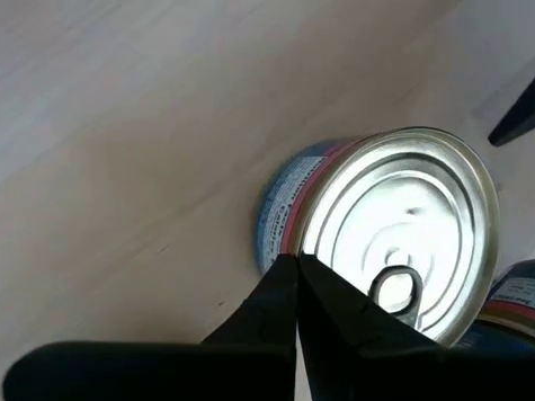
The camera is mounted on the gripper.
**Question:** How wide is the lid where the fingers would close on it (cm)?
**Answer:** about 5.0 centimeters

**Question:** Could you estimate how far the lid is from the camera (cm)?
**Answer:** about 12.7 centimeters

